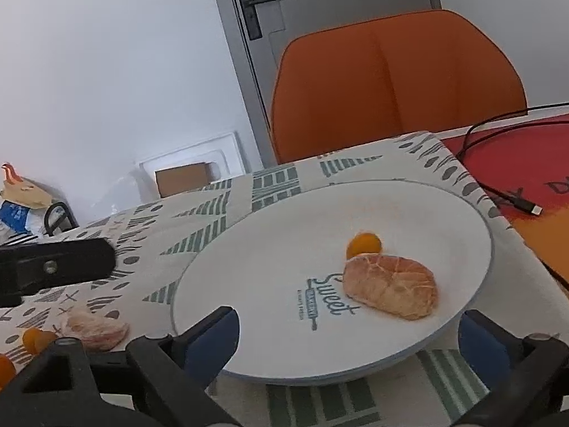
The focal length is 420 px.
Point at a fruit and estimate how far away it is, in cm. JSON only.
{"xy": [364, 242], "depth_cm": 29.2}
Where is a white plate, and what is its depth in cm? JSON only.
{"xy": [277, 267], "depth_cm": 31.3}
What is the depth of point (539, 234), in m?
0.30
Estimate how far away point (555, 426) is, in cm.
5.4
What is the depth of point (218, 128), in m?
1.68
